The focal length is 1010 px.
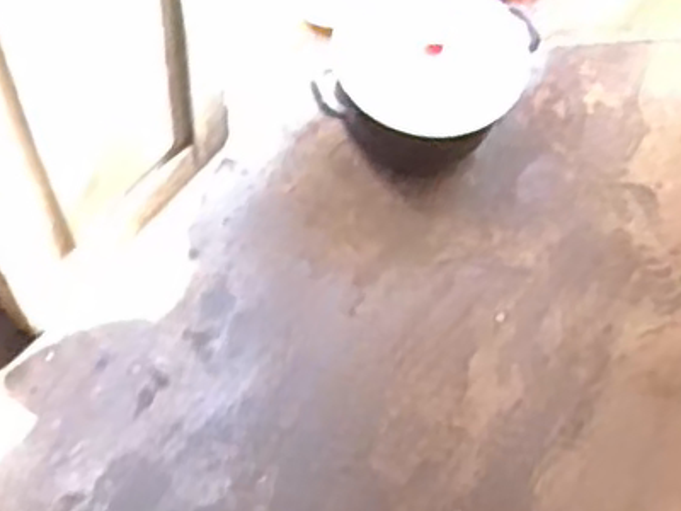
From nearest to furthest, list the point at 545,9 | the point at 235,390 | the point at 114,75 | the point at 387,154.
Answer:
the point at 114,75 → the point at 235,390 → the point at 387,154 → the point at 545,9

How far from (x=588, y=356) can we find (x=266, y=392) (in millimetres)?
460

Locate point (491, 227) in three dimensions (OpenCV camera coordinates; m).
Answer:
(0.225, -0.041, 1.541)

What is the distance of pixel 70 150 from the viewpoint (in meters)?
1.248

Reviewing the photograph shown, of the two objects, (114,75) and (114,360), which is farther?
(114,360)

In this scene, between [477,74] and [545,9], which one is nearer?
[477,74]

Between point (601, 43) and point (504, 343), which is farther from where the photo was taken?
point (601, 43)

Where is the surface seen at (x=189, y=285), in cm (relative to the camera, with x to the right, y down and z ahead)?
(-22.0, 4.4, 146.1)

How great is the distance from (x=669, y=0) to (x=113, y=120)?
98.3cm

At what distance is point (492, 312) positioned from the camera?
57.33 inches

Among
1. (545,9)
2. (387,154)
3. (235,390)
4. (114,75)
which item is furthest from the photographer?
(545,9)

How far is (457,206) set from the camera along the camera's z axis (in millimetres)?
1570

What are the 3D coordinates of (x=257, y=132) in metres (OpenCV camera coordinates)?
(-0.131, -0.192, 1.591)

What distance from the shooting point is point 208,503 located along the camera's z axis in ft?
4.295

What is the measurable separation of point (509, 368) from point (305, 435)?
304 millimetres

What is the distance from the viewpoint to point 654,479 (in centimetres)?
138.2

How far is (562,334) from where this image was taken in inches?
57.41

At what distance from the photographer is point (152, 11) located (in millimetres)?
1172

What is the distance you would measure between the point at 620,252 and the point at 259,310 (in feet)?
1.783

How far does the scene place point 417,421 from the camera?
4.550 feet

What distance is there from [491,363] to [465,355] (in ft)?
0.122

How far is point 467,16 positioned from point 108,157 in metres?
0.577

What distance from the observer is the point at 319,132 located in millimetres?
1621
